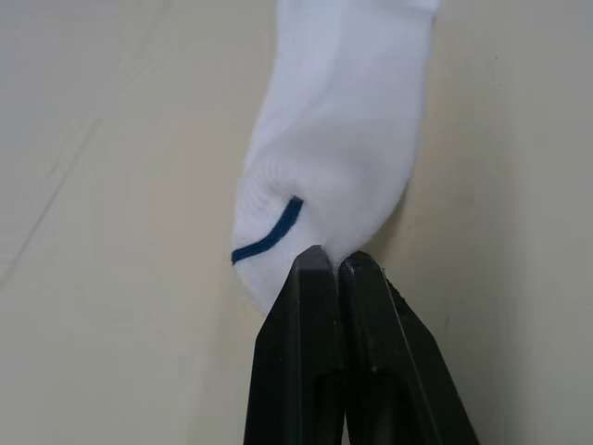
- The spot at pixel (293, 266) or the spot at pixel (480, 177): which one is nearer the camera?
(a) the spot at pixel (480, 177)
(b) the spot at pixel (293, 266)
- b
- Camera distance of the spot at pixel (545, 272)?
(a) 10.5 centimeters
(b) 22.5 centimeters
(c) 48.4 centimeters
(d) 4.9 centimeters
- a
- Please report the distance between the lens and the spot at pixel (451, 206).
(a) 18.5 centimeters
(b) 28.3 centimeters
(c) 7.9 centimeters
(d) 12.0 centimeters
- d
